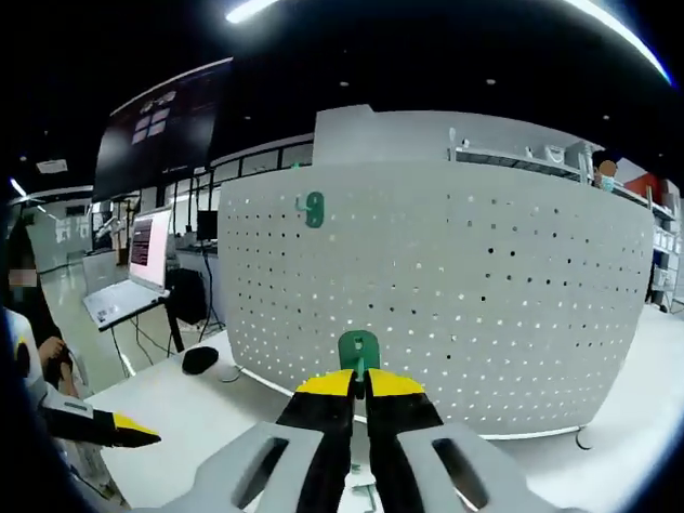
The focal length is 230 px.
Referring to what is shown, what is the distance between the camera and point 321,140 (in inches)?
112.79

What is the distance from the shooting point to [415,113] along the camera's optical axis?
239.1cm

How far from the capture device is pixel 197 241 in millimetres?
2512

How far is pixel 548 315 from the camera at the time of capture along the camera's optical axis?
17.3 cm

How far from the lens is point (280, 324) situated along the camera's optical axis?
0.334 metres

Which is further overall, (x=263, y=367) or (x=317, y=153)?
(x=317, y=153)

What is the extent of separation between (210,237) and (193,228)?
259.6cm

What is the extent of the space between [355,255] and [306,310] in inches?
4.19

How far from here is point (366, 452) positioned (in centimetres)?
23.0

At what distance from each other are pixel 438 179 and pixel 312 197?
0.153m

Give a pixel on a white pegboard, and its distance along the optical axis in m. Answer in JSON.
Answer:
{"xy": [462, 278], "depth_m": 0.217}

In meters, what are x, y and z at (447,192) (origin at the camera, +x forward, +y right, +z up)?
(0.213, 0.108, 0.068)

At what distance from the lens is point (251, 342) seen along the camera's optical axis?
1.234 ft

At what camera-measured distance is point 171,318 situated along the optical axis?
25.03 inches

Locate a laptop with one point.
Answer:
(127, 300)

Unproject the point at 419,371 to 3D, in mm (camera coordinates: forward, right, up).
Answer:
(249, 95, -145)

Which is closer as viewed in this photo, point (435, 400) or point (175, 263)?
point (435, 400)

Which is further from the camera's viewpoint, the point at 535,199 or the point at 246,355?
the point at 246,355

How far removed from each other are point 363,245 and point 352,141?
113.81 inches

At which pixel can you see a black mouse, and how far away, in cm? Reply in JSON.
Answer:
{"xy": [199, 359], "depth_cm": 40.2}
